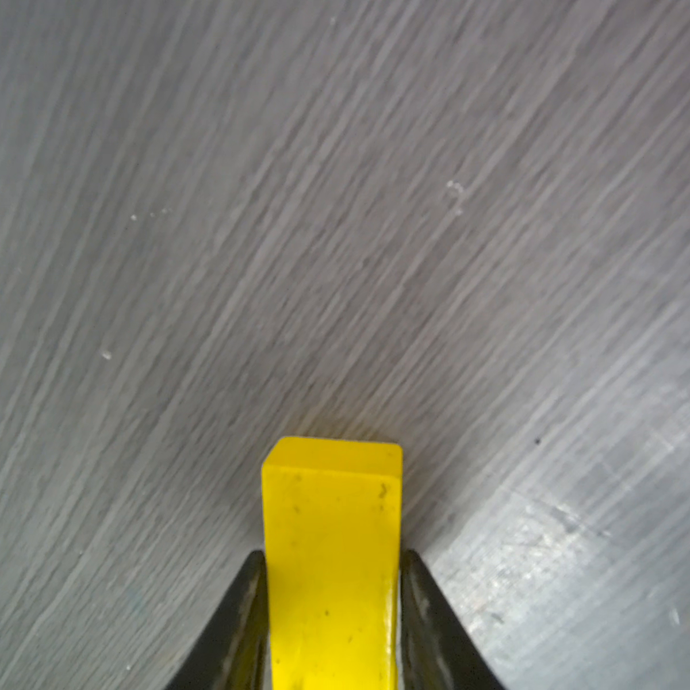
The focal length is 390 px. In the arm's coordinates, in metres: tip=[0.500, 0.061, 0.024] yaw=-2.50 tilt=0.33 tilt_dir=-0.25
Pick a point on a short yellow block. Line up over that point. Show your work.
Short yellow block: pixel (331, 485)
Where the gripper would land: (345, 567)
Error right in the image ≈ -0.001 m
Error up in the image ≈ 0.026 m
Image right, in the arm's axes = (cos(yaw), sin(yaw)) = (cos(-2.50), sin(-2.50)) = (-0.801, -0.598)
Image up, in the arm's axes = (-sin(yaw), cos(yaw)) = (0.598, -0.801)
Move = error right × image right + error up × image up = -0.001 × (-0.801, -0.598) + 0.026 × (0.598, -0.801) = (0.016, -0.020) m
New position = tip + move = (0.500, 0.061) + (0.016, -0.020) = (0.516, 0.041) m
Distance to move = √(0.016² + (-0.020)²) = 0.026 m
Already lined up (within 0.02 m)? 0.026 ≥ 0.02, so no
